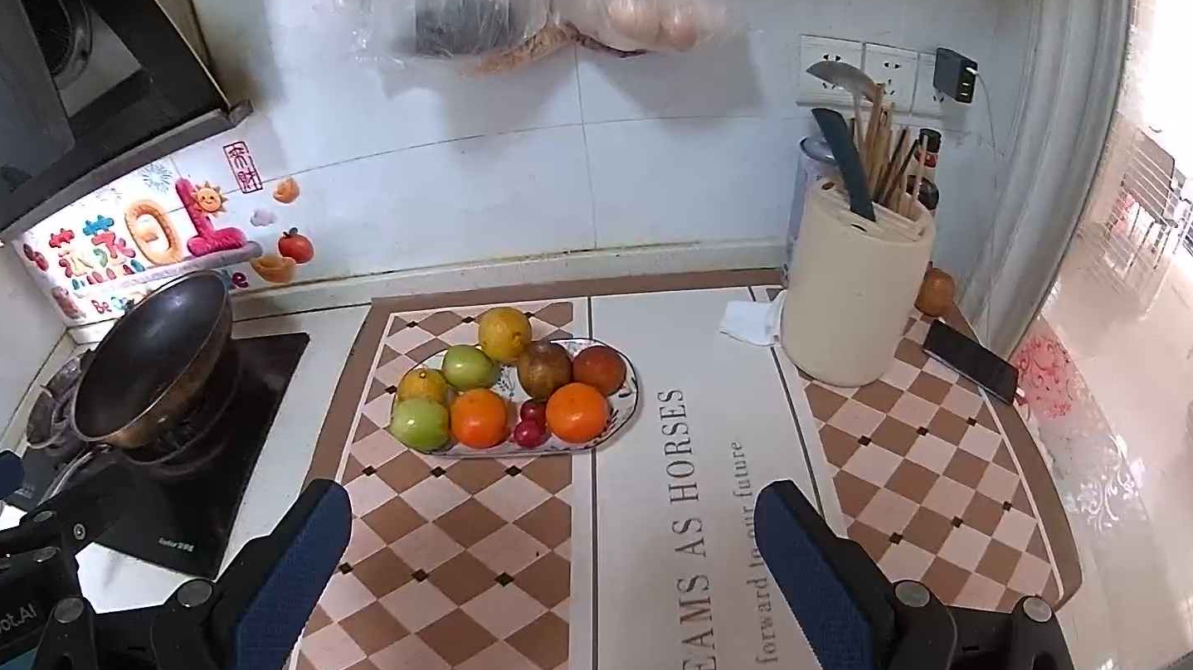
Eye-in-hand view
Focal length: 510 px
camera-frame move from the plate at pixel (625,400) to the bright orange at pixel (575,411): 5.7cm to the left, 0.6cm down and 4.6cm back
In camera directions, the white tissue at pixel (750,321) must be moved to the bright orange at pixel (575,411) by 23.1cm to the left, 9.5cm down and 11.8cm back.
